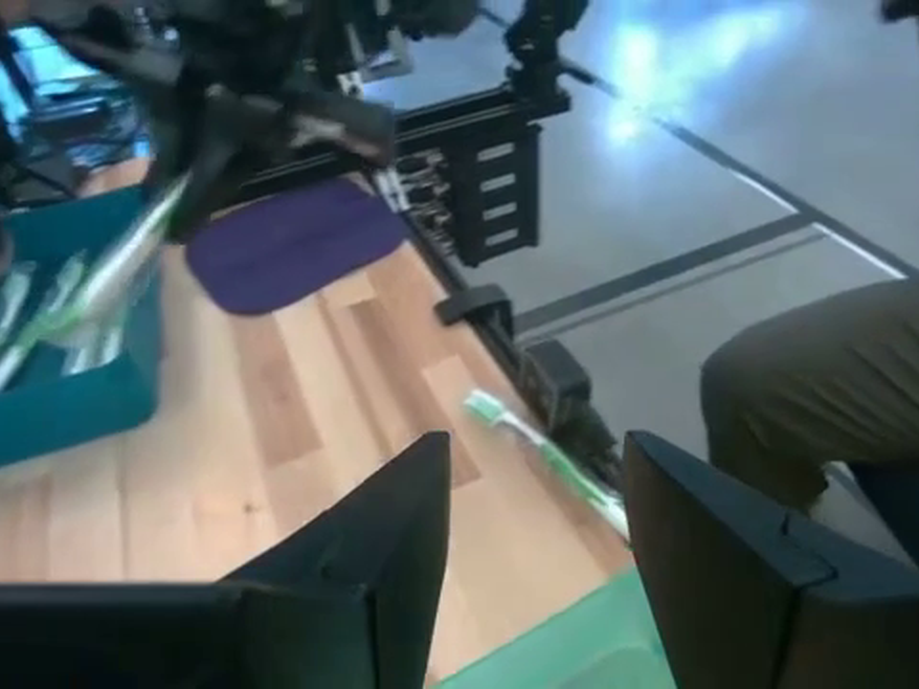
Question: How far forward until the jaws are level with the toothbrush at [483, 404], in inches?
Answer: About 11.8 inches, forward only.

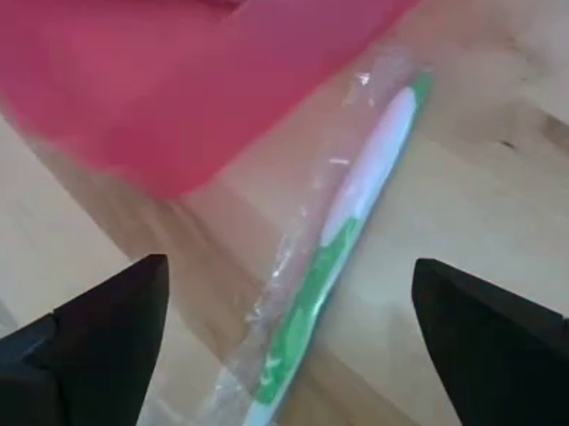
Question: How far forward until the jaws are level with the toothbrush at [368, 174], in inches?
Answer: About 2.1 inches, forward only.

